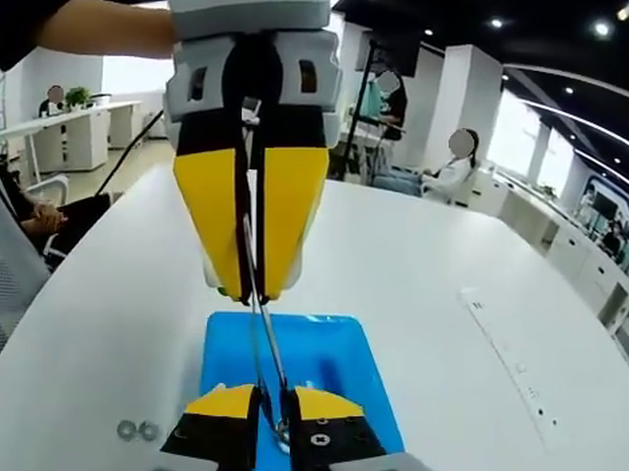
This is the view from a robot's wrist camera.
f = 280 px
Query: Tell me whether the point at (94, 256) is closer to the camera than the container at pixel (341, 362).
A. No B. Yes
Result: A
Query: Measure the container at pixel (341, 362) to the point at (130, 450), straight line.
A. 79.7cm B. 18.4cm C. 38.3cm D. 165.8cm
Result: B
Query: Could you estimate how far the point at (130, 450) is from the camera?
A. 5.9cm B. 11.8cm C. 23.8cm
Result: B
Query: From the camera, how far is the point at (385, 124)?
A. 319.4cm B. 92.8cm C. 172.2cm D. 592.5cm
Result: C
Query: Check: the point at (390, 363) nearer than 13cm to camera?
A. Yes B. No
Result: B
Query: Camera distance of the point at (54, 379)?
A. 84.3cm B. 45.5cm C. 24.6cm D. 13.3cm
Result: D
Query: Range to the point at (187, 316)?
A. 41.2cm B. 14.8cm C. 24.7cm
Result: C
